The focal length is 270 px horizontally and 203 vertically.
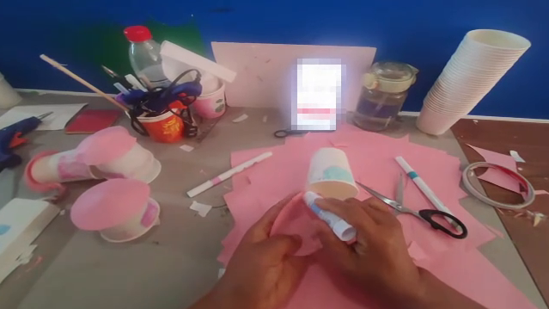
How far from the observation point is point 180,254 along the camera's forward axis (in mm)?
373

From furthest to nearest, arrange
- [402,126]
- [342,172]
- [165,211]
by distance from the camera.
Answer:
[402,126] → [165,211] → [342,172]

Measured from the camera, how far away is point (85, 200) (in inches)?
13.64

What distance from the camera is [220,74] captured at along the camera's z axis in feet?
1.406

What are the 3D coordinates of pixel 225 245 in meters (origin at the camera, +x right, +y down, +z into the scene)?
(-0.057, 0.136, 0.379)

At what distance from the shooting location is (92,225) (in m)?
0.332

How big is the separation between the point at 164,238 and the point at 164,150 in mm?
173

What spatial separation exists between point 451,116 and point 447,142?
0.223ft

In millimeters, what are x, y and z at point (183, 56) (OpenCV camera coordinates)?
(-139, -191, 385)

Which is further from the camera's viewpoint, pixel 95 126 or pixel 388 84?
pixel 95 126

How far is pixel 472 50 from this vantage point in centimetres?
30.3

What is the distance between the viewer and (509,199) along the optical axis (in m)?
0.396

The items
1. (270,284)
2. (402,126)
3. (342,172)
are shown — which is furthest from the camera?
(402,126)

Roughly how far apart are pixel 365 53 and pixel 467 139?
27.2cm

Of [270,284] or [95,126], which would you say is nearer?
[270,284]

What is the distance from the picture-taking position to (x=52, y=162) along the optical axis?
1.345ft

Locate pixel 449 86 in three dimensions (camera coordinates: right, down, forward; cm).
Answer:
(25.1, -12.5, 36.0)

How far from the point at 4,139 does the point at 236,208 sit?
0.435 metres

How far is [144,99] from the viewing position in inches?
14.93

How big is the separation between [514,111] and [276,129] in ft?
3.691

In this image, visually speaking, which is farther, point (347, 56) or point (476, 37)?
point (347, 56)

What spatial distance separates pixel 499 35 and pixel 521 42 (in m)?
0.026

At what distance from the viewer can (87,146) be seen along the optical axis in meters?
0.368
